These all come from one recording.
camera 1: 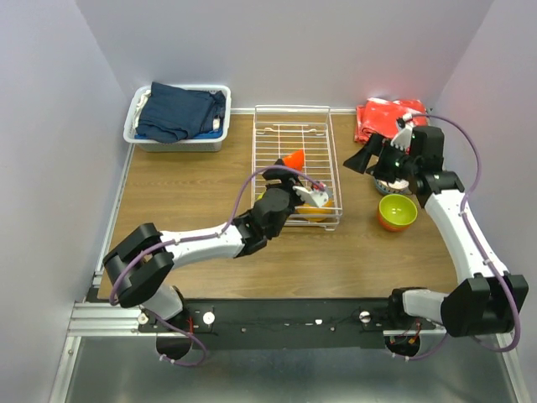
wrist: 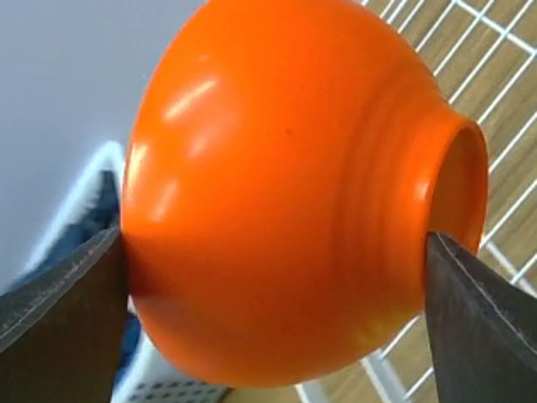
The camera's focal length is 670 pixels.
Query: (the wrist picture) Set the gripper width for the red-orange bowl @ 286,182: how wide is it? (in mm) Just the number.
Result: 82
